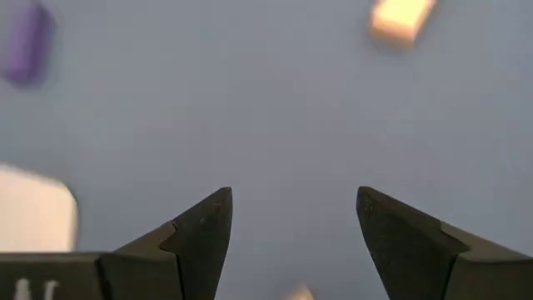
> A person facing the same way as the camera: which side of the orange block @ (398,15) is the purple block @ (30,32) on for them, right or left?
left
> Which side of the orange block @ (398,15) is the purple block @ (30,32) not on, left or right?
right
